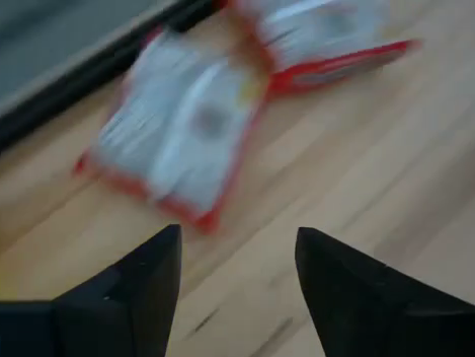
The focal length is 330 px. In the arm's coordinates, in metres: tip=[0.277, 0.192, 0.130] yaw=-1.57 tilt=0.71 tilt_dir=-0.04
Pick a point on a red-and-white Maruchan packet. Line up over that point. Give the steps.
Red-and-white Maruchan packet: at (165, 151)
Going straight down, the gripper lands at: (222, 280)
Error right in the image ≈ -0.042 m
Error up in the image ≈ 0.091 m
Image right, in the arm's axes = (cos(yaw), sin(yaw)) = (cos(-1.57), sin(-1.57)) = (0.001, -1.000)
Image up, in the arm's axes = (-sin(yaw), cos(yaw)) = (1.000, 0.001)
Move = error right × image right + error up × image up = -0.042 × (0.001, -1.000) + 0.091 × (1.000, 0.001) = (0.091, 0.042) m
Goal = tip + move = (0.277, 0.192) + (0.091, 0.042) = (0.368, 0.234) m
Length of the move = √(0.091² + 0.042²) = 0.100 m
Lined up before the move (within 0.02 m)? 0.100 ≥ 0.02, so no
